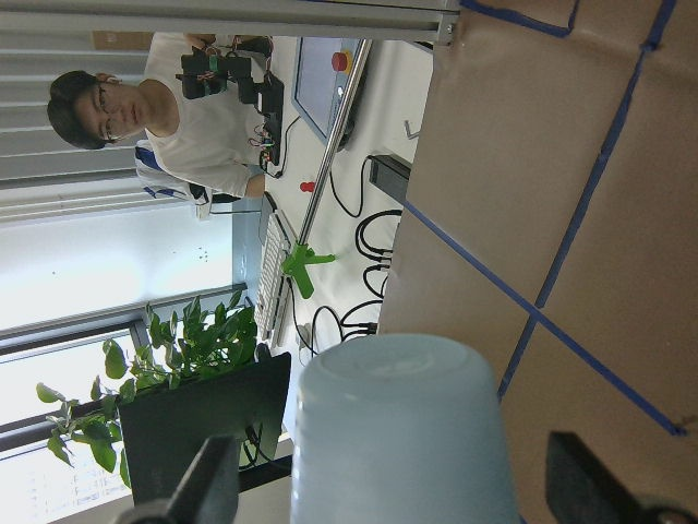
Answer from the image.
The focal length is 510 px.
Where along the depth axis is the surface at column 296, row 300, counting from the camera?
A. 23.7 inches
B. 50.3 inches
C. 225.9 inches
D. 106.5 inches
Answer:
B
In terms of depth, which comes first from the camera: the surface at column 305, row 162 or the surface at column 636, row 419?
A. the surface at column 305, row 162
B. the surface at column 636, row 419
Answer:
B
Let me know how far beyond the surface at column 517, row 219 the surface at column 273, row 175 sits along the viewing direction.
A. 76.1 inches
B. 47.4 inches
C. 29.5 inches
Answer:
C
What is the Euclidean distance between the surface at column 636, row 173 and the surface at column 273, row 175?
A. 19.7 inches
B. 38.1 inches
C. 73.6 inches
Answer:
B
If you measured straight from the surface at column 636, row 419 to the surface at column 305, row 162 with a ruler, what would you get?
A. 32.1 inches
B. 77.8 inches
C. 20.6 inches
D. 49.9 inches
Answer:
A
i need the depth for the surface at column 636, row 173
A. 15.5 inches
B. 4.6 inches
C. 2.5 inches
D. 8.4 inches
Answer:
A
